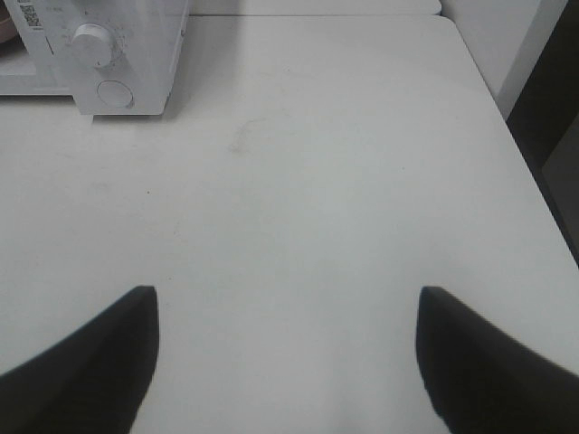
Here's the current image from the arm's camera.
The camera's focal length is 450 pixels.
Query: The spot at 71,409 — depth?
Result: 0.072 m.
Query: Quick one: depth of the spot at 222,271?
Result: 0.397 m.
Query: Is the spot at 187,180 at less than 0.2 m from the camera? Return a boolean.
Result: False
